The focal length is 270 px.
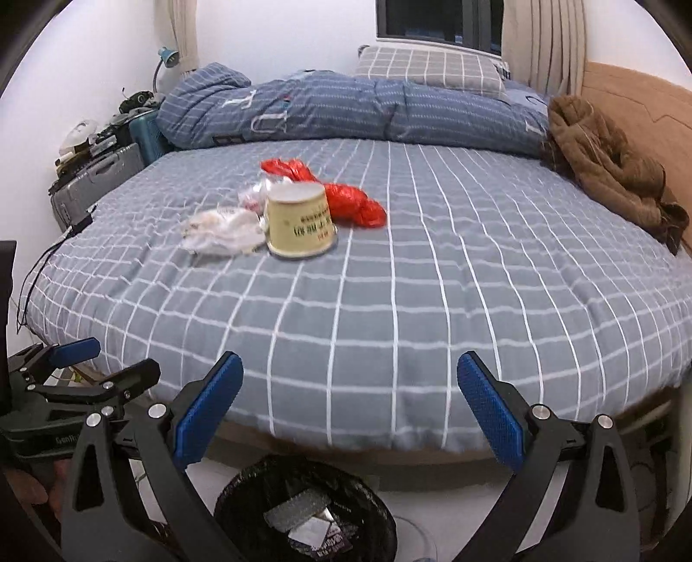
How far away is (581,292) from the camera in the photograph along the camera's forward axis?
245 millimetres

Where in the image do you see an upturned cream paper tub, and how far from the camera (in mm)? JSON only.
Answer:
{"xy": [299, 225], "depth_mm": 277}

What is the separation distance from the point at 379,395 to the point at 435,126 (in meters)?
0.845

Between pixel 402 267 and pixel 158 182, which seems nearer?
pixel 402 267

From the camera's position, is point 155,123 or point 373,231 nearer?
point 373,231

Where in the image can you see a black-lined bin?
(303, 515)

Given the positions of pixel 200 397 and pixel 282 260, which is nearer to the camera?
pixel 200 397

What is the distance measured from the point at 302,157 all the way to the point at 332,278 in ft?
1.734

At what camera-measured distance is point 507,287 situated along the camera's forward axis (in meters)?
0.260

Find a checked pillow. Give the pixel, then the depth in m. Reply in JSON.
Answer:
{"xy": [428, 69], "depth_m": 0.768}

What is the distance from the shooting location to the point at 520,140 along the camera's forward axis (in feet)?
2.392

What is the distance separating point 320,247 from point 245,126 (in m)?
0.831

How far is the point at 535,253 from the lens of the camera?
1.017ft

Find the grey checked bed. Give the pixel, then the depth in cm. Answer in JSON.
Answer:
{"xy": [433, 281], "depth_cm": 26.4}

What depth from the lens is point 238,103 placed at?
2.561ft

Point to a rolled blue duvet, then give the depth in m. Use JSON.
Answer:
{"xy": [346, 113], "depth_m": 0.740}

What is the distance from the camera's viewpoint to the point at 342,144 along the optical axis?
0.760 metres

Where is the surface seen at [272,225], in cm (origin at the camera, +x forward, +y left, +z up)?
(28.7, 9.0, 6.4)

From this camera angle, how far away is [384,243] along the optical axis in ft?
1.047

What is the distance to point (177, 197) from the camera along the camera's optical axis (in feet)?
1.543

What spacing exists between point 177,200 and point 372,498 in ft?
2.153

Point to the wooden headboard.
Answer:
(640,100)

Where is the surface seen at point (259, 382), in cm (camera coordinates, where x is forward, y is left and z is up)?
(19.5, 7.5, -8.1)
